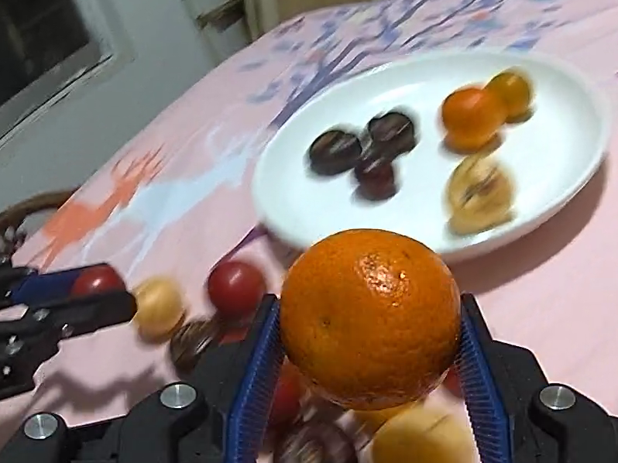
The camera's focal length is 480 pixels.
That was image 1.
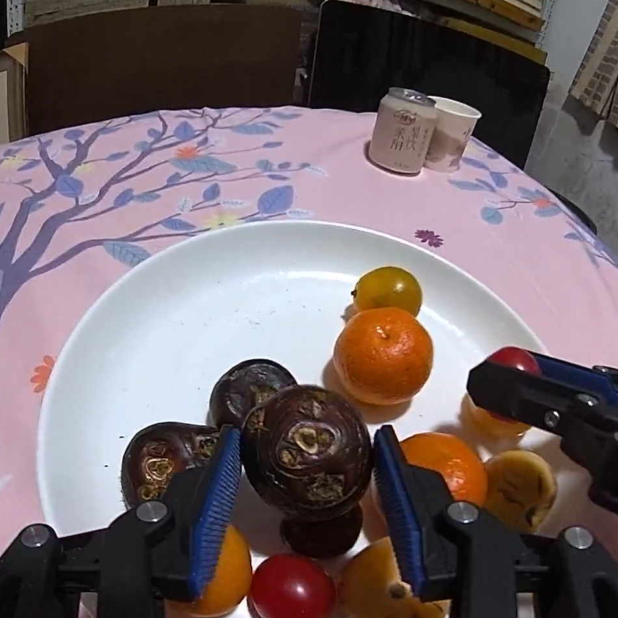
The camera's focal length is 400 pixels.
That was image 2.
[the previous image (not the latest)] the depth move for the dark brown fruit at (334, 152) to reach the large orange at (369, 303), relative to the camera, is closer
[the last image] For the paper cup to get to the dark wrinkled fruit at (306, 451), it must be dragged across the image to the left.
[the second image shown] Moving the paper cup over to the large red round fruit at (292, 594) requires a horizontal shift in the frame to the left.
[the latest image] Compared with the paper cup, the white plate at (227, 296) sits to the left in the photo.
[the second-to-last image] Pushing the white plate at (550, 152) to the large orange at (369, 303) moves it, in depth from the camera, closer
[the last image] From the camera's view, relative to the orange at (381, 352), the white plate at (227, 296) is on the left.
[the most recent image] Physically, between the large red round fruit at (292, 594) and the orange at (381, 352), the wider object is the orange.
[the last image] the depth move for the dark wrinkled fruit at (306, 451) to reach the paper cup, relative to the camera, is farther
